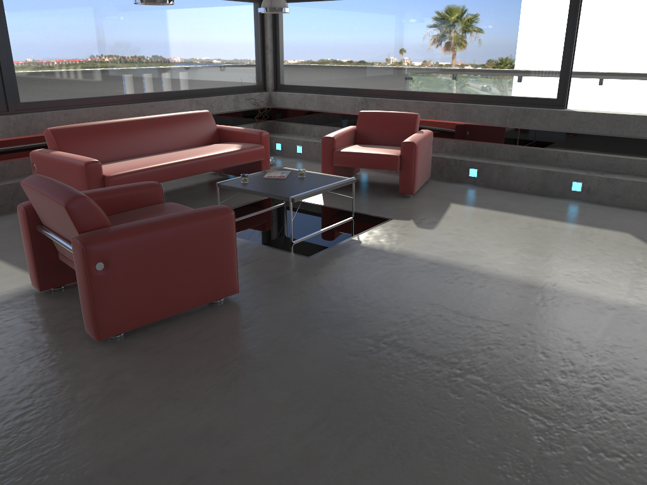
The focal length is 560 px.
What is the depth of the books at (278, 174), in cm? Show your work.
Edges: (264, 174), (289, 174)
True span: about 25.4 cm
Span in pixels = 289 - 264 = 25 px
Distance = focal length * true span / span in pixels = 560 * 25.4 / 25 = 569.0 cm
